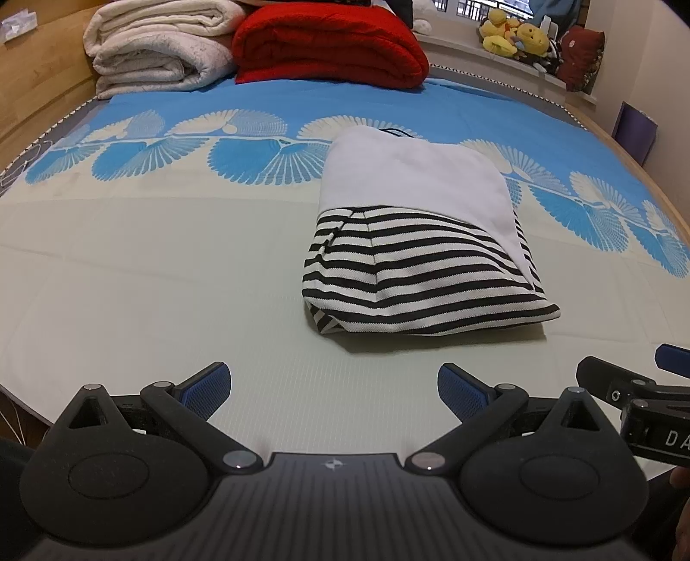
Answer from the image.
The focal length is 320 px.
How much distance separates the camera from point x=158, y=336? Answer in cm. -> approx. 28.6 cm
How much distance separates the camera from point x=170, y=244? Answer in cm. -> approx. 36.7 cm
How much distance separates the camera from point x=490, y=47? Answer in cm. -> approx. 102.6 cm
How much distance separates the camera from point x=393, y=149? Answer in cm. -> approx. 35.3 cm
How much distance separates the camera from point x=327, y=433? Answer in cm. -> approx. 23.9 cm
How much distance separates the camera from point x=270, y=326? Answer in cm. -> approx. 29.9 cm
